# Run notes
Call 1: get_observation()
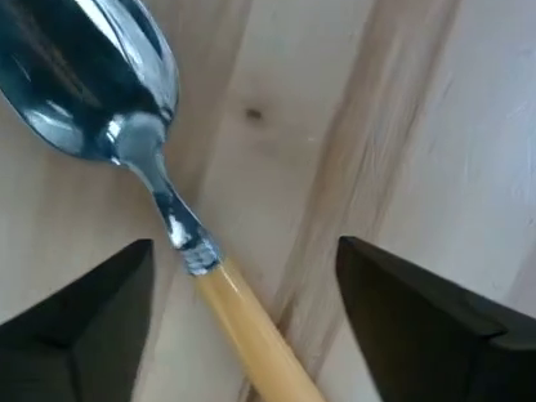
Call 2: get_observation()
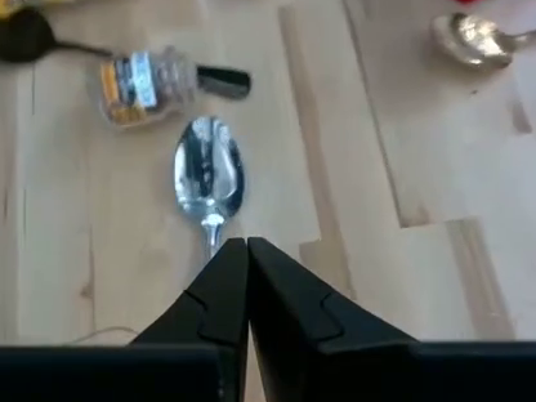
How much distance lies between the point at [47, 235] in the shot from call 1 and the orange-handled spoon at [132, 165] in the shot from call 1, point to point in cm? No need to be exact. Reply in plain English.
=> I'd say 4 cm.
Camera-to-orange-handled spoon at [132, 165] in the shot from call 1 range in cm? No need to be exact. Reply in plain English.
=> Somewhere near 11 cm.
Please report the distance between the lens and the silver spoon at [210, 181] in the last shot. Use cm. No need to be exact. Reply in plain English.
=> Its depth is about 23 cm.
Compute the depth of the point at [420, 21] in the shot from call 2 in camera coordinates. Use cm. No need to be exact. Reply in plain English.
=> 27 cm, roughly.
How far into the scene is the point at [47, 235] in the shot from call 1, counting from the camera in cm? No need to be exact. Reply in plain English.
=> It's 12 cm away.
